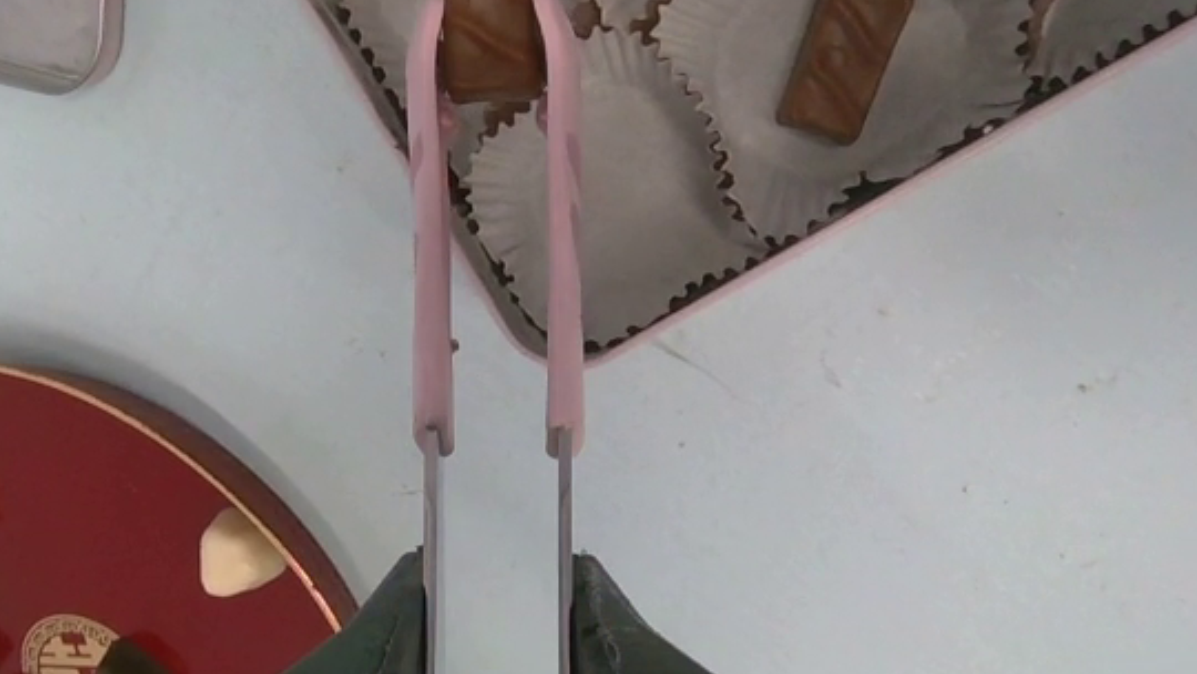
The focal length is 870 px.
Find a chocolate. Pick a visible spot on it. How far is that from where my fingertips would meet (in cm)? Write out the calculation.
Where the fingertips would meet: at (502, 566), depth ≈ 14.9 cm
Chocolate: at (856, 14), depth ≈ 19.4 cm
Ahead = object depth - fingertip depth = 19.4 - 14.9 = 4.5 cm
Right of the fingertips ≈ 8.0 cm
Down from the fingertips ≈ -11.9 cm
Total distance = √(ahead² + right² + down²) = √(4.5² + 8.0² + (-11.9)²) = 15.0 cm
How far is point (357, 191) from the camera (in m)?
0.262
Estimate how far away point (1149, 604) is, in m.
0.243
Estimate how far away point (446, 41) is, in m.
0.171
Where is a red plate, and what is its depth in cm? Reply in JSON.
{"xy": [94, 488], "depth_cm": 32.8}
